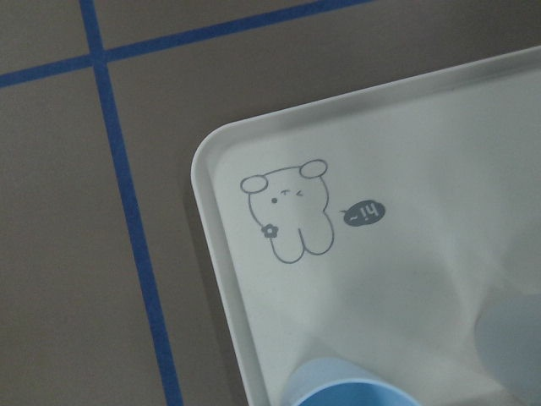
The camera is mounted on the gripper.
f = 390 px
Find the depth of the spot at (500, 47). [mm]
That's 281 millimetres.
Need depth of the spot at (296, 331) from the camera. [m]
Roughly 0.252 metres from the viewpoint.
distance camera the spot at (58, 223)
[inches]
Maybe 10.3 inches.
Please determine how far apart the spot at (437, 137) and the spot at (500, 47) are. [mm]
They're about 84 millimetres apart.
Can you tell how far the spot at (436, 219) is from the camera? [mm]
I'd say 263 millimetres.
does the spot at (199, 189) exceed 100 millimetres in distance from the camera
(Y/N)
Y
